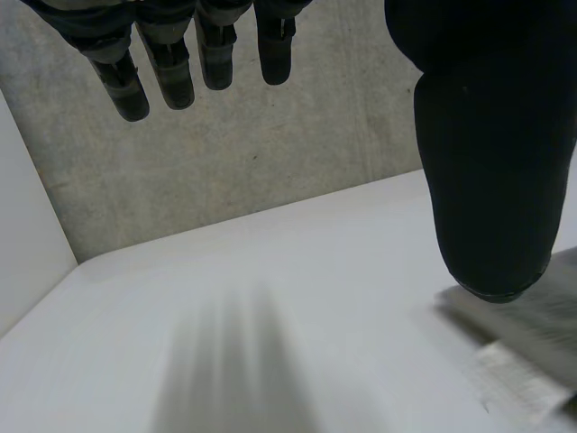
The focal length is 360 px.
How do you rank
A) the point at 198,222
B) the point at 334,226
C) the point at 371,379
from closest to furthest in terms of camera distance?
the point at 371,379, the point at 334,226, the point at 198,222

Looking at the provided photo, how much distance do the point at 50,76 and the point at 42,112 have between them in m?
0.059

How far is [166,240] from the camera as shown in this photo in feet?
2.062

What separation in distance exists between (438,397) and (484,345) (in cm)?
5.6

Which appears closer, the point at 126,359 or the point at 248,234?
the point at 126,359

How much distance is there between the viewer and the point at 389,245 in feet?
1.329

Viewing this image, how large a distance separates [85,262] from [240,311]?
420mm

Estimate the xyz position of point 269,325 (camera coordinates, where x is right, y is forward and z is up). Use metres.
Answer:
(-0.018, 0.306, -0.091)

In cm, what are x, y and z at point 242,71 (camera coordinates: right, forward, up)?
(-7.9, 60.3, 25.3)

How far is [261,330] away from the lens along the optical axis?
0.987 feet

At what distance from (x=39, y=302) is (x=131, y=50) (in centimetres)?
40.7

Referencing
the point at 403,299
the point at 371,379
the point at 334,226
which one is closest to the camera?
the point at 371,379

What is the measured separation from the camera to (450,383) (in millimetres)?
206

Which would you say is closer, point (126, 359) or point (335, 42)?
point (126, 359)

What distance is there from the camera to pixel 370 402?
8.07 inches

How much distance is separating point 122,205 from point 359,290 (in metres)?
0.480

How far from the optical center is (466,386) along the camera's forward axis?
0.664 feet

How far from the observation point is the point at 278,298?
34.7cm

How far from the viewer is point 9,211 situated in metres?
0.488

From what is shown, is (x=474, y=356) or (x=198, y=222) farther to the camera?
(x=198, y=222)

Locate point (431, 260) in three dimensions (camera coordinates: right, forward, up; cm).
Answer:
(14.2, 35.2, -4.1)

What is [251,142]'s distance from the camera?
0.637m

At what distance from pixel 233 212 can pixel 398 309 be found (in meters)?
0.433
